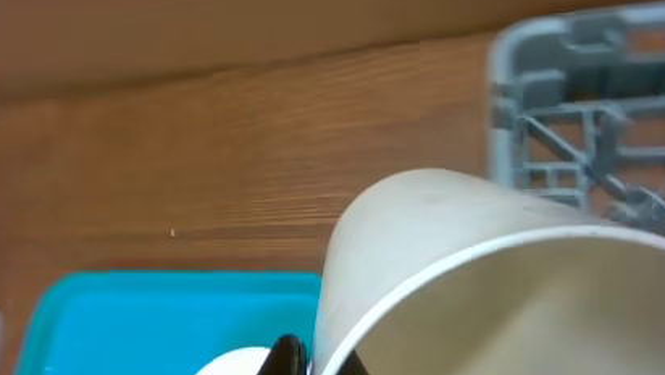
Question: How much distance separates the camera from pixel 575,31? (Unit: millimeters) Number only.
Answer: 298

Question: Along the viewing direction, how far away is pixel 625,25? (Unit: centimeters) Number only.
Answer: 28.8

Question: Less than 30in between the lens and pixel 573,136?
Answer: yes

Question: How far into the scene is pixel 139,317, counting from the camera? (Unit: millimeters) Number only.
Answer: 439

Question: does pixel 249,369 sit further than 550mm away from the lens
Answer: no

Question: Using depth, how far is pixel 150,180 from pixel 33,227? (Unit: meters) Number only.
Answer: 0.148

